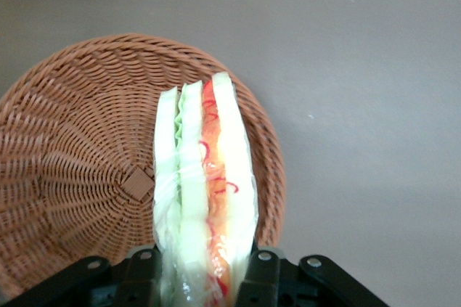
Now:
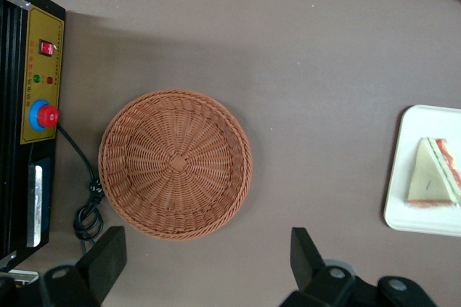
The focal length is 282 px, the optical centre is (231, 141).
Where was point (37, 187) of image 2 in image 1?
out of view
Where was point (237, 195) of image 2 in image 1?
hidden
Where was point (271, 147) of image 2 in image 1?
[310, 150]
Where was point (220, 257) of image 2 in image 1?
out of view
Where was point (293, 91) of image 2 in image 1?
[344, 47]
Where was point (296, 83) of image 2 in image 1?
[348, 35]
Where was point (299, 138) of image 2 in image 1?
[360, 132]
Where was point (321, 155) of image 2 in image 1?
[403, 161]
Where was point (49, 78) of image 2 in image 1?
out of view
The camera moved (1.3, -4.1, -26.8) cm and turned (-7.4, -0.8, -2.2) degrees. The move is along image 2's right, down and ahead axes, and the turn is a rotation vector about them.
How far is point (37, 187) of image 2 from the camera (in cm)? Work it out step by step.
Same point in image 1: out of view, so can't triangulate
Depth ~ 49.4 cm
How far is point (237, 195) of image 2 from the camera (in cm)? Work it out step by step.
Same point in image 1: hidden, so can't triangulate
Depth ~ 54.5 cm
